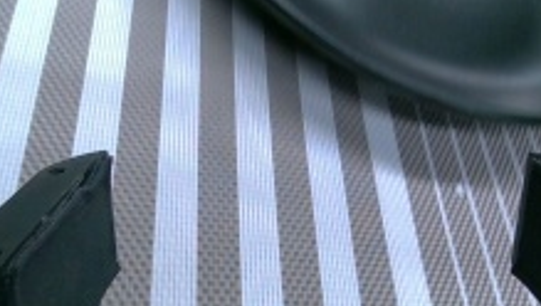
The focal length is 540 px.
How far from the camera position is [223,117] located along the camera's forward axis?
16.4 centimetres

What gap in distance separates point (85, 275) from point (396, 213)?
0.354ft

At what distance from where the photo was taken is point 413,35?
0.697 feet

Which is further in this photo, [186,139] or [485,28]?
[485,28]

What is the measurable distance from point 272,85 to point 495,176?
3.34 inches

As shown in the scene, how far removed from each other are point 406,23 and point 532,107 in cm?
5.9

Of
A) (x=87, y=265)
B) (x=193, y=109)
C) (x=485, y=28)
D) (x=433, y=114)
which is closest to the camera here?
(x=87, y=265)

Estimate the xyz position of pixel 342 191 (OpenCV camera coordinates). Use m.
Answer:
(0.022, 0.012, 0.164)

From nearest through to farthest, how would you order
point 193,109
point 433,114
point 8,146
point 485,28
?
point 8,146 < point 193,109 < point 433,114 < point 485,28

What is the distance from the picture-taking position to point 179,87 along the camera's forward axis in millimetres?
165

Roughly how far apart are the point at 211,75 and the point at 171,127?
0.025 meters

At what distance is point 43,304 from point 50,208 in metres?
0.013

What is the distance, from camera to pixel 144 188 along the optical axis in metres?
0.144

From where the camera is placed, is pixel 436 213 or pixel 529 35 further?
pixel 529 35

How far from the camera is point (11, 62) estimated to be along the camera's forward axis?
15.0 cm

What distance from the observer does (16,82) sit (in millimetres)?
148

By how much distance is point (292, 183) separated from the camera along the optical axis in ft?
0.523

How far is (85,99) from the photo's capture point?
152 millimetres

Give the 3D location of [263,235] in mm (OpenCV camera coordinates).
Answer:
(-2, 23, 148)

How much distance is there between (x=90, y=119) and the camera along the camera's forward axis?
0.489 ft

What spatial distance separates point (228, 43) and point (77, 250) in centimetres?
11.5

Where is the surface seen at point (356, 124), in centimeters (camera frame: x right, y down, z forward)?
(2.9, -1.0, 18.1)
